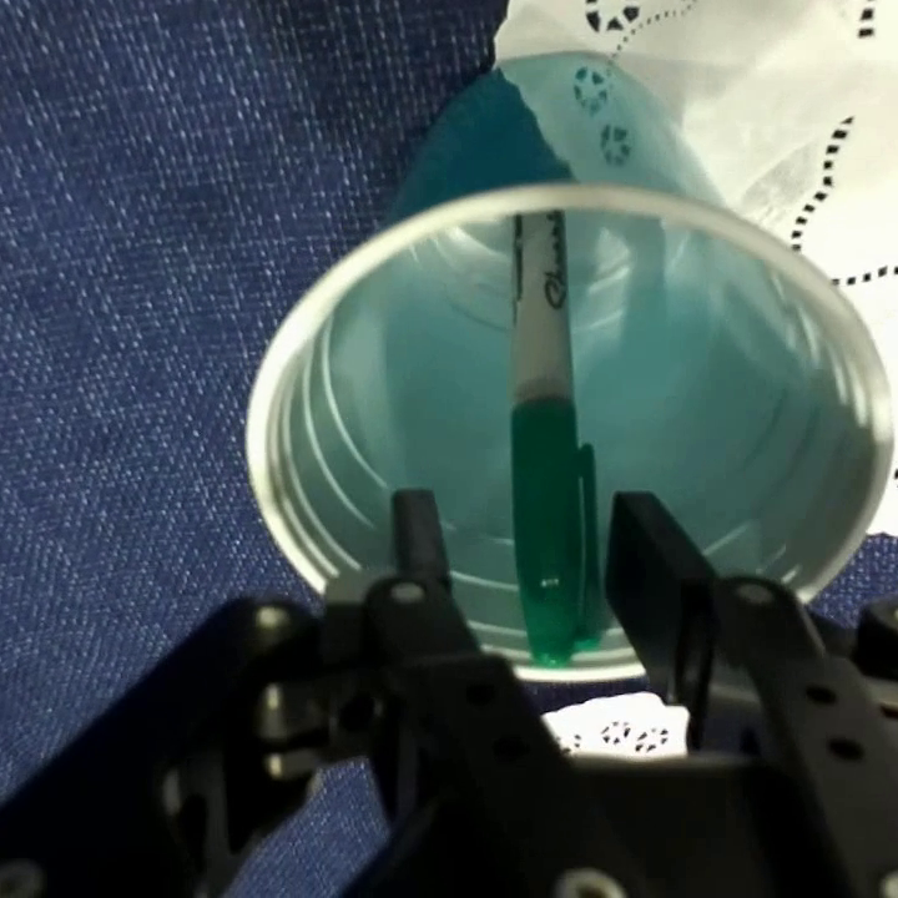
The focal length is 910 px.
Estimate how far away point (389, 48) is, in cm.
22.2
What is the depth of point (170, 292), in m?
0.267
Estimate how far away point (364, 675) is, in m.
0.117
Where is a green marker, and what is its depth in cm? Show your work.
Pixel: (546, 525)
Opposite edges: (511, 440), (577, 438)
Size in the image = √((577 − 511)² + (440 − 438)²) = 66 px
Real size ≈ 1.2 cm
Distance = focal length × real size ÷ size in the image = 910 × 1.2 ÷ 66 = 16.5 cm
